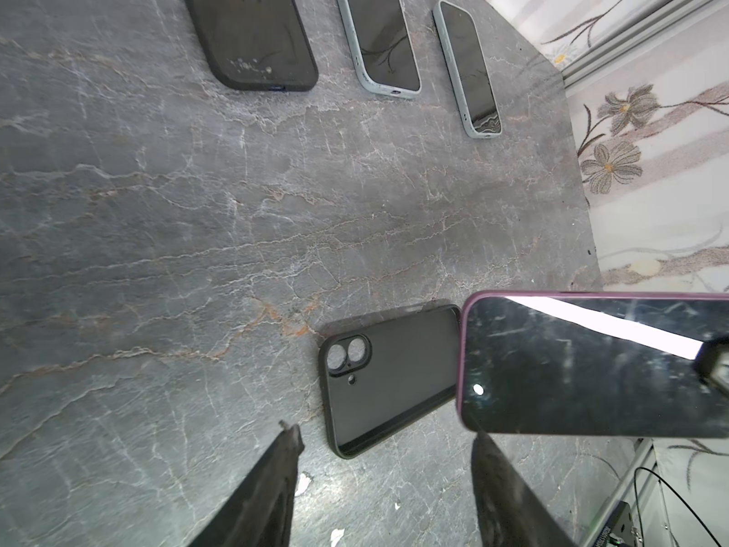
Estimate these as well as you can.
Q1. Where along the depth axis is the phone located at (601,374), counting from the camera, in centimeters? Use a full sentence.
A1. The estimated depth of the phone located at (601,374) from the camera is 14.4 centimeters.

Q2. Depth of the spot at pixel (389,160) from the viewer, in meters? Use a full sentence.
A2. The estimated depth of the spot at pixel (389,160) from the camera is 0.268 meters.

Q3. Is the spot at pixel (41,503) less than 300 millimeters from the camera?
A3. Yes

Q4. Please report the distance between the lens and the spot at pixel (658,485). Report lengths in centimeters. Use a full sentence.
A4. Seen from the camera, the spot at pixel (658,485) lies at a depth of 54.1 centimeters.

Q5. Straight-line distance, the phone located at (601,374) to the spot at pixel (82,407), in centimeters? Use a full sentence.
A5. distance from the phone located at (601,374) to the spot at pixel (82,407) is roughly 23.8 centimeters

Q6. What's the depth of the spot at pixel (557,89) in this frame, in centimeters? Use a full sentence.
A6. Relative to the camera, the spot at pixel (557,89) sits at a depth of 56.4 centimeters.

